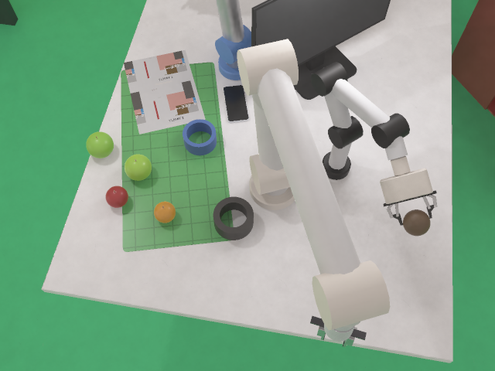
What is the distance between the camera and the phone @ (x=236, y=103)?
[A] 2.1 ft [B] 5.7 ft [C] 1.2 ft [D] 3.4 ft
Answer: [B] 5.7 ft
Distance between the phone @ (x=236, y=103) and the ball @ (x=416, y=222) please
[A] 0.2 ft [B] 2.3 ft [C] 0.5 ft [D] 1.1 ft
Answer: [B] 2.3 ft
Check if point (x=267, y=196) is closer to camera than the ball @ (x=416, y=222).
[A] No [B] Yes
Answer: [A] No
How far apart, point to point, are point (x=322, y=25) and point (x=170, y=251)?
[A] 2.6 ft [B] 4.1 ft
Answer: [A] 2.6 ft
